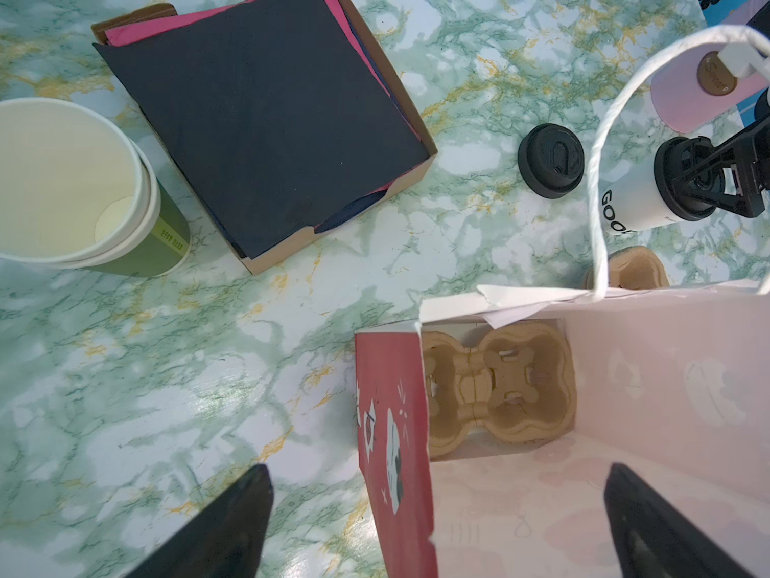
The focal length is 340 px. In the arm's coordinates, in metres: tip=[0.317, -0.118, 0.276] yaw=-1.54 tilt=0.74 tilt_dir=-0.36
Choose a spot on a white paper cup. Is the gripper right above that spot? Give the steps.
White paper cup: at (39, 182)
Spot straight below the gripper: (410, 462)
Gap right in the image ≈ -0.196 m
Gap up in the image ≈ 0.131 m
Image right, in the arm's axes = (cos(yaw), sin(yaw)) = (cos(-1.54), sin(-1.54)) = (0.031, -1.000)
Image up, in the arm's axes = (-sin(yaw), cos(yaw)) = (1.000, 0.031)
Move = gap right × image right + gap up × image up = -0.196 × (0.031, -1.000) + 0.131 × (1.000, 0.031) = (0.125, 0.200) m
New position = tip + move = (0.317, -0.118) + (0.125, 0.200) = (0.442, 0.082) m
Distance to move = √(0.125² + 0.200²) = 0.236 m
Lined up (within 0.02 m)? 0.236 ≥ 0.02, so no
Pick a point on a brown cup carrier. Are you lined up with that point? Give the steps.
Brown cup carrier: at (502, 386)
Spot straight below the gripper: (410, 462)
Gap right in the image ≈ 0.165 m
Gap up in the image ≈ 0.007 m
Image right, in the arm's axes = (cos(yaw), sin(yaw)) = (cos(-1.54), sin(-1.54)) = (0.031, -1.000)
Image up, in the arm's axes = (-sin(yaw), cos(yaw)) = (1.000, 0.031)
Move = gap right × image right + gap up × image up = 0.165 × (0.031, -1.000) + 0.007 × (1.000, 0.031) = (0.012, -0.165) m
New position = tip + move = (0.317, -0.118) + (0.012, -0.165) = (0.329, -0.283) m
Distance to move = √(0.012² + (-0.165)²) = 0.165 m
Lined up (within 0.02 m)? 0.165 ≥ 0.02, so no
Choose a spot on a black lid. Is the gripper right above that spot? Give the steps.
Black lid: at (550, 152)
Spot straight below the gripper: (410, 462)
Gap right in the image ≈ 0.235 m
Gap up in the image ≈ 0.274 m
Image right, in the arm's axes = (cos(yaw), sin(yaw)) = (cos(-1.54), sin(-1.54)) = (0.031, -1.000)
Image up, in the arm's axes = (-sin(yaw), cos(yaw)) = (1.000, 0.031)
Move = gap right × image right + gap up × image up = 0.235 × (0.031, -1.000) + 0.274 × (1.000, 0.031) = (0.281, -0.227) m
New position = tip + move = (0.317, -0.118) + (0.281, -0.227) = (0.598, -0.345) m
Distance to move = √(0.281² + (-0.227)²) = 0.361 m
Lined up (within 0.02 m)? 0.361 ≥ 0.02, so no
